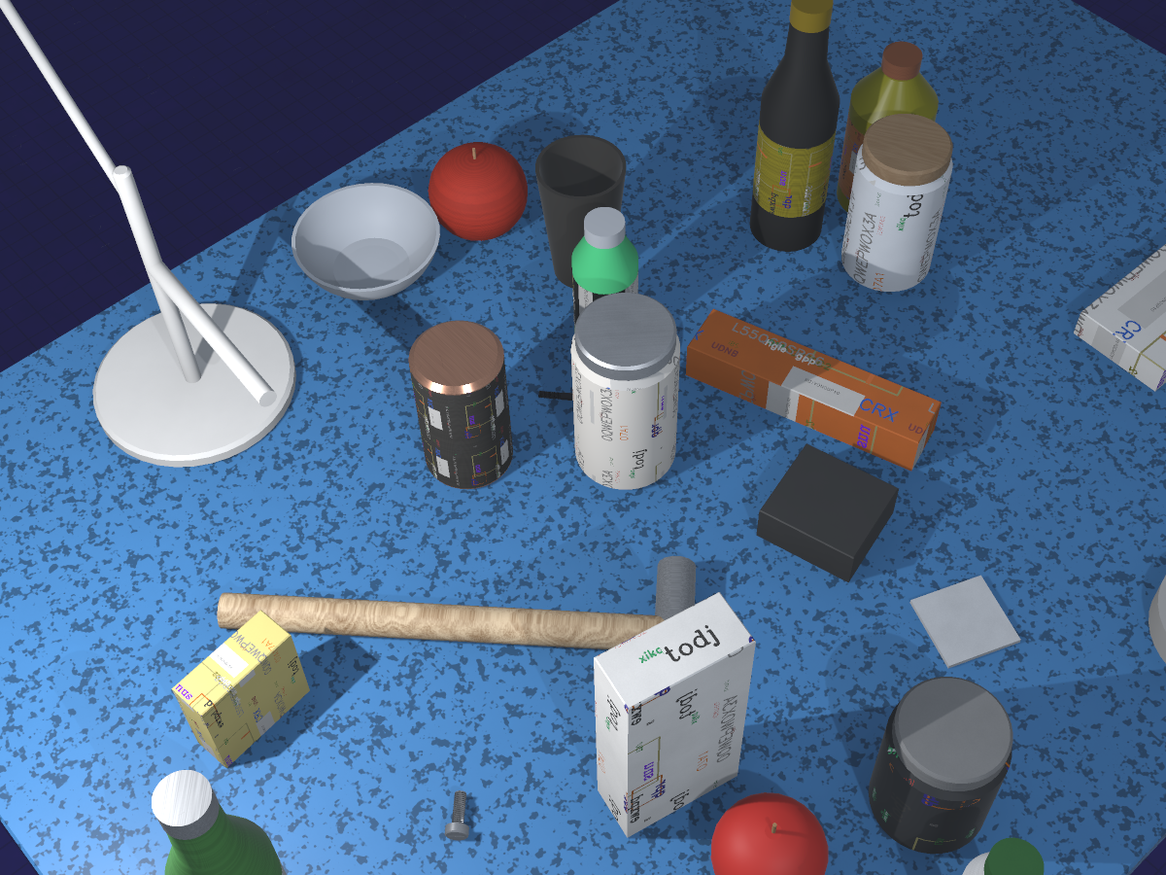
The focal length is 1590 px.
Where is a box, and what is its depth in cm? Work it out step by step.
Position in the image: (812, 389)
Edge pixels: (693, 337), (929, 438)
Size in pixels = √((929 − 693)² + (438 − 337)²) = 257 px
Real size ≈ 19.2 cm
Distance from the camera = focal length × real size / size in pixels = 1590 × 19.2 / 257 = 118.8 cm
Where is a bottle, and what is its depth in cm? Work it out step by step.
Position in the image: (796, 135)
Edge pixels: (759, 121), (836, 128)
Size in pixels = √((836 − 759)² + (128 − 121)²) = 77 px
Real size ≈ 5.9 cm
Distance from the camera = focal length × real size / size in pixels = 1590 × 5.9 / 77 = 121.8 cm
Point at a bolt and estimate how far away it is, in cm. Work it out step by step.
Position in the image: (458, 819)
Edge pixels: (457, 791), (457, 839)
Size in pixels = 839 − 791 = 48 px
Real size ≈ 3.1 cm
Distance from the camera = focal length × real size / size in pixels = 1590 × 3.1 / 48 = 102.7 cm
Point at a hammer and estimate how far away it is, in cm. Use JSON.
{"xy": [465, 617], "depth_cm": 108.4}
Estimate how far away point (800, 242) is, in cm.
130.5
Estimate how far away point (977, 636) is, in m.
1.093
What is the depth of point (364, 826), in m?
1.024
